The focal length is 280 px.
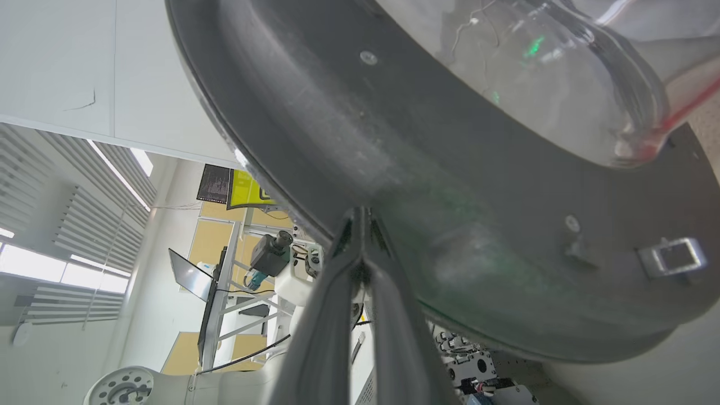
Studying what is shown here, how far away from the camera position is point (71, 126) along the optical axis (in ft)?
2.322

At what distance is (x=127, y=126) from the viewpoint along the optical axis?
2.380ft

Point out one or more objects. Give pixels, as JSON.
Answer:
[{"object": "door", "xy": [394, 140]}]
